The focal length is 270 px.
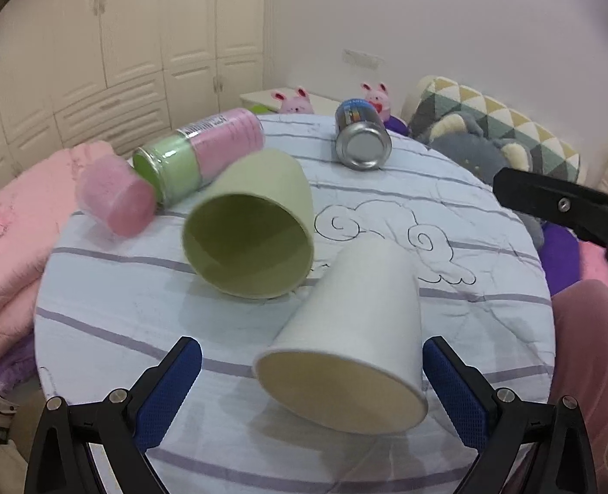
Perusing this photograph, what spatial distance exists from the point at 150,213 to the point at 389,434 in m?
0.249

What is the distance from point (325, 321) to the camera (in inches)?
3.42

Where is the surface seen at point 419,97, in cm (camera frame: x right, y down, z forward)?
(44.7, -59.3, 85.8)

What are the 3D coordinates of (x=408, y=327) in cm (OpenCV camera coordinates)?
(3.9, 3.0, 9.1)

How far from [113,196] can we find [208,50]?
1904 mm

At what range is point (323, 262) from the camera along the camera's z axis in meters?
0.194

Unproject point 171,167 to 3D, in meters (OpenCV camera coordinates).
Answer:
(-0.116, -0.071, 0.206)

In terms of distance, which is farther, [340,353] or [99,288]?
[99,288]

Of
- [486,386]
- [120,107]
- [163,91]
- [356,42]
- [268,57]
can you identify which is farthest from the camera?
[268,57]

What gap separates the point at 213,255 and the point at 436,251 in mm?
179

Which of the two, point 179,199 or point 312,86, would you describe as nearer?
point 179,199

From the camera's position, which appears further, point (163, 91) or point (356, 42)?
point (163, 91)

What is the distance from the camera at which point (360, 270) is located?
11.6 centimetres

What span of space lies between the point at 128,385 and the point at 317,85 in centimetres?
177.8

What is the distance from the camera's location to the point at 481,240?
0.222m

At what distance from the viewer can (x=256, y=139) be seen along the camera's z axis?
0.893 feet

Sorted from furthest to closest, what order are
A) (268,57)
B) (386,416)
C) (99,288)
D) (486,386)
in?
(268,57) > (99,288) > (386,416) > (486,386)

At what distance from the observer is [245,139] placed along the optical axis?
26.0 centimetres

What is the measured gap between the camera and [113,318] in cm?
14.7

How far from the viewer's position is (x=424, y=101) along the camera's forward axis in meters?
0.839

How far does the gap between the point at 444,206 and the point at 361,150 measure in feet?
0.365

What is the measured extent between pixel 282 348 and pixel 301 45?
188.8 centimetres

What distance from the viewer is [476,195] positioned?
284mm
